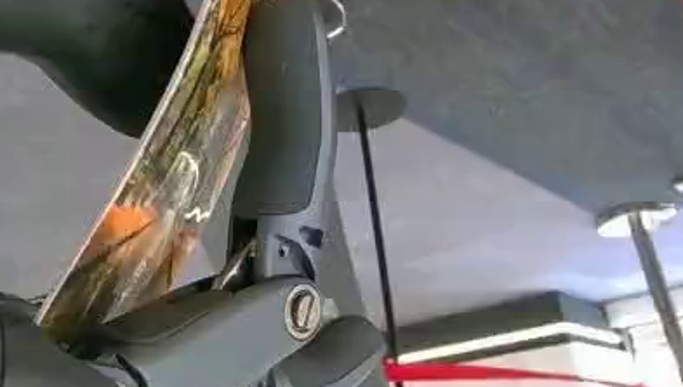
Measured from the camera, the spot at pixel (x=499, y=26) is 2.10 m away.
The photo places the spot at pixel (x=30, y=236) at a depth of 3.17 m.
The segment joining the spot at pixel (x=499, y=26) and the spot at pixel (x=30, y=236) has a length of 2.18 m.
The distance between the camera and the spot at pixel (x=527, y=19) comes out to 2.09 m.
